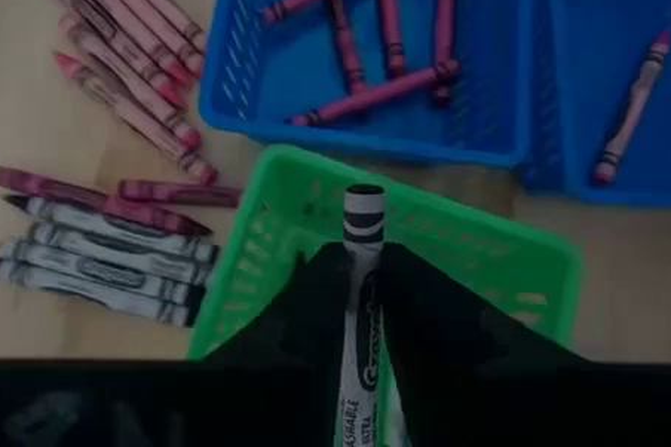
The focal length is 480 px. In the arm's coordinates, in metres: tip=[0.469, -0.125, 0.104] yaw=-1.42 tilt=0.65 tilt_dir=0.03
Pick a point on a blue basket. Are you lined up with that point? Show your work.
Blue basket: at (275, 73)
Where the gripper would land if it went straight down: (326, 298)
Offset right in the picture ≈ -0.023 m
Offset up in the picture ≈ 0.100 m
Picture right, in the arm's axes = (cos(yaw), sin(yaw)) = (cos(-1.42), sin(-1.42)) = (0.150, -0.989)
Picture up, in the arm's axes = (-sin(yaw), cos(yaw)) = (0.989, 0.150)
Move = offset right * picture right + offset up * picture up = -0.023 * (0.150, -0.989) + 0.100 * (0.989, 0.150) = (0.095, 0.038) m
New position = tip + move = (0.469, -0.125) + (0.095, 0.038) = (0.564, -0.087) m
Distance to move = sqrt(0.095^2 + 0.038^2) = 0.102 m
Lined up (within 0.02 m)? 0.102 >= 0.02, so no
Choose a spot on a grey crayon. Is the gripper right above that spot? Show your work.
Grey crayon: at (192, 247)
Where the gripper would land if it went straight down: (326, 298)
Offset right in the picture ≈ -0.057 m
Offset up in the picture ≈ 0.021 m
Picture right, in the arm's axes = (cos(yaw), sin(yaw)) = (cos(-1.42), sin(-1.42)) = (0.150, -0.989)
Picture up, in the arm's axes = (-sin(yaw), cos(yaw)) = (0.989, 0.150)
Move = offset right * picture right + offset up * picture up = -0.057 * (0.150, -0.989) + 0.021 * (0.989, 0.150) = (0.012, 0.060) m
New position = tip + move = (0.469, -0.125) + (0.012, 0.060) = (0.481, -0.065) m
Distance to move = sqrt(0.012^2 + 0.060^2) = 0.061 m
Lined up (within 0.02 m)? 0.061 >= 0.02, so no
